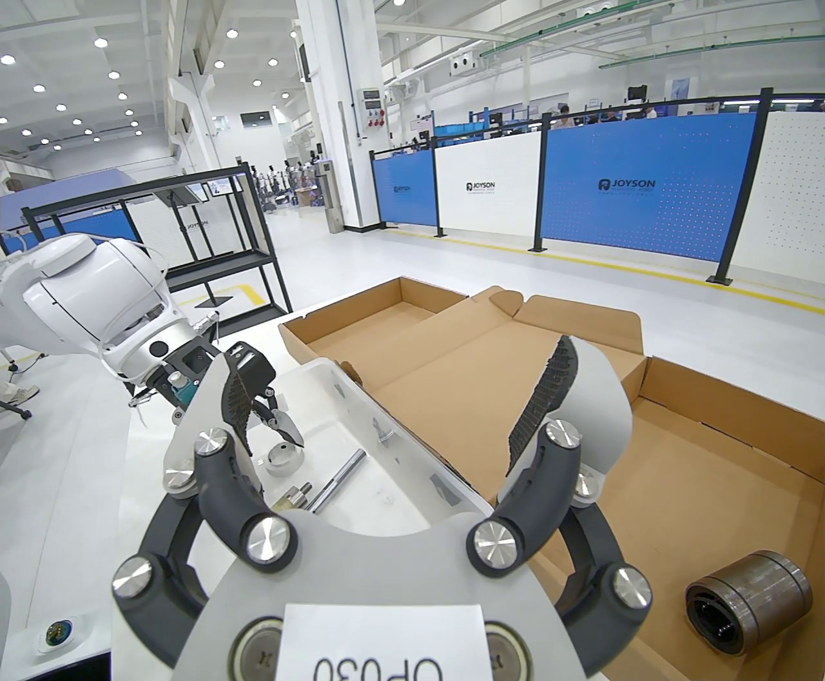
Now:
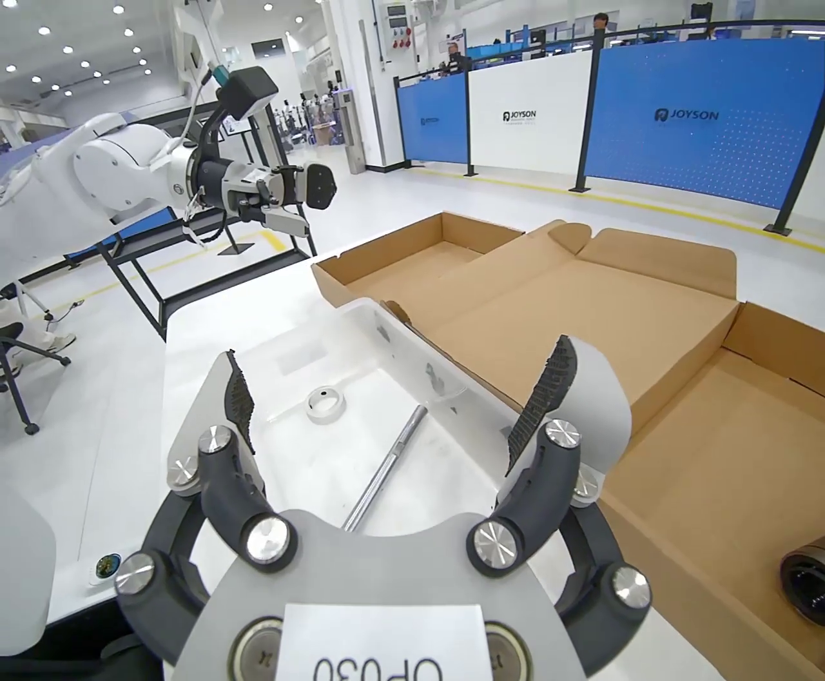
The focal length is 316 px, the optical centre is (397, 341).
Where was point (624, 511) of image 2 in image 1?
hidden
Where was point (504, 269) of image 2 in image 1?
[450, 330]
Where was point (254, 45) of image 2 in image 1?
[242, 115]
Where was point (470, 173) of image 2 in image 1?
[440, 234]
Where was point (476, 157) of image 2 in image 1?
[444, 220]
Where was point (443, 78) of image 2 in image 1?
[414, 153]
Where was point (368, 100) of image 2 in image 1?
[346, 169]
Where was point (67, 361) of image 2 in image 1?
[28, 415]
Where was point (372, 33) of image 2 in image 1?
[349, 113]
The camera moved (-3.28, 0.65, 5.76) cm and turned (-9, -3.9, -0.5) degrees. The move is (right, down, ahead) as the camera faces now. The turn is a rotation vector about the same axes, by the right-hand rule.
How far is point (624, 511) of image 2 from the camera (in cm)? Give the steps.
Same point in image 1: hidden, so can't triangulate
Depth by eye ~ 18.9 cm
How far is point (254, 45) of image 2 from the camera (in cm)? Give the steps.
Same point in image 1: (242, 115)
Lens distortion: too large to triangulate
Depth by eye ~ 437.4 cm
